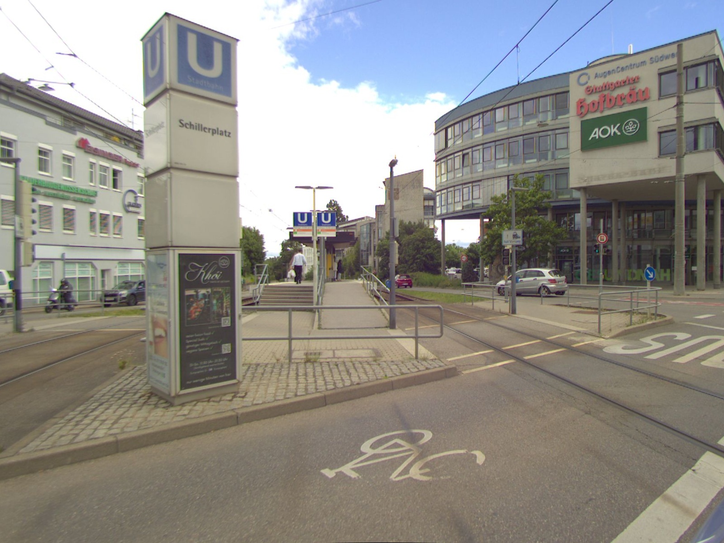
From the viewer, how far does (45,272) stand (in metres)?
27.9

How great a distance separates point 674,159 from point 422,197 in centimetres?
4969

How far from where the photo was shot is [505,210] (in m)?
35.3

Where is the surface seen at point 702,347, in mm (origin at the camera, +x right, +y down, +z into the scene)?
(6308, 1358, 7998)

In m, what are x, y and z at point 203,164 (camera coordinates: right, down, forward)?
(-1.64, -1.07, 4.74)

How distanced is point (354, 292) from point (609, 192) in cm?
2503

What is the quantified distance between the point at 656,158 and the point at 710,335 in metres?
21.7

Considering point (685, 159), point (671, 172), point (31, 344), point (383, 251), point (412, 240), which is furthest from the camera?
point (383, 251)

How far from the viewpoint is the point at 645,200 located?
37.6 m

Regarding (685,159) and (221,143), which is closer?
(221,143)

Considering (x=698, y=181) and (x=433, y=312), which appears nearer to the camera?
(x=433, y=312)

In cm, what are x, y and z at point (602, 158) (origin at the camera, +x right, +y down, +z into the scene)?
(1597, -721, 2895)

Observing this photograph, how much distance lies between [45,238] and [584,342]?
1187 inches

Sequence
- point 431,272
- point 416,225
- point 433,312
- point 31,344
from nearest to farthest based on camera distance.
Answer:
1. point 31,344
2. point 433,312
3. point 431,272
4. point 416,225

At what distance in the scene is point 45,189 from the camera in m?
27.7

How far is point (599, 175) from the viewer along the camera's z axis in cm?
2901

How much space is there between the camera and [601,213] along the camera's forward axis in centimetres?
4344

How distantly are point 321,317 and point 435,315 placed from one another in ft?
12.5

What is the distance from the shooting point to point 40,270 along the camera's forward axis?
1088 inches

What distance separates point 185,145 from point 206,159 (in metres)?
0.23

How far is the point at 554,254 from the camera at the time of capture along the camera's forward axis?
40.0 m

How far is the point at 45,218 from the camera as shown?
27.9 meters

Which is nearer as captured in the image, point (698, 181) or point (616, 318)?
point (616, 318)
